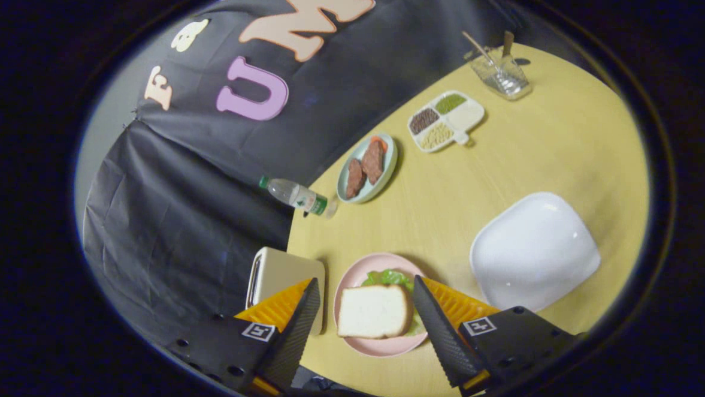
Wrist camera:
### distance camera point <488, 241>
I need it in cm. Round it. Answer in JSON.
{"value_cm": 19}

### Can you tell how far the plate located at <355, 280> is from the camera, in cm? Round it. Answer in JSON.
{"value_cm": 34}

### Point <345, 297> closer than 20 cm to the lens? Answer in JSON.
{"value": false}

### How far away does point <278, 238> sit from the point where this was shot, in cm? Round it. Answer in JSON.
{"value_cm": 93}

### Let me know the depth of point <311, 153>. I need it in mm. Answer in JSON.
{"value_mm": 831}

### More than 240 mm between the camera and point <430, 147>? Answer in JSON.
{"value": true}

